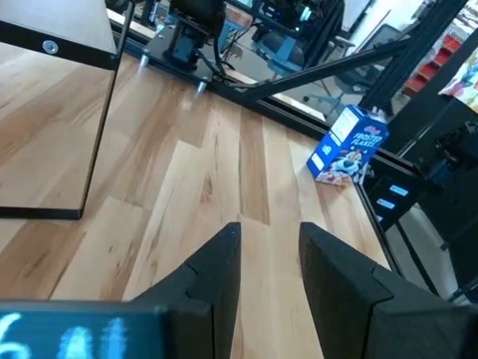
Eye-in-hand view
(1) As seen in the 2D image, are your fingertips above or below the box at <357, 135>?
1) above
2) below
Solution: 2
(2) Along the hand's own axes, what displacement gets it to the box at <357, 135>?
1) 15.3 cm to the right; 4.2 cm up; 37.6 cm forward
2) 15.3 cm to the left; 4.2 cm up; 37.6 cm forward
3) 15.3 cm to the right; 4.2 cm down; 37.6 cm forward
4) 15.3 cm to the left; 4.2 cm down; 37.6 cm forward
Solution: 3
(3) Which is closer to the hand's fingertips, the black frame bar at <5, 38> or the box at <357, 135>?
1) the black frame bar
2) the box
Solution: 1
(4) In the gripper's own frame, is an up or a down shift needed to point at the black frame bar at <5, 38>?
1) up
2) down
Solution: 1
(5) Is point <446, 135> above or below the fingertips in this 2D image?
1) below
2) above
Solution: 2
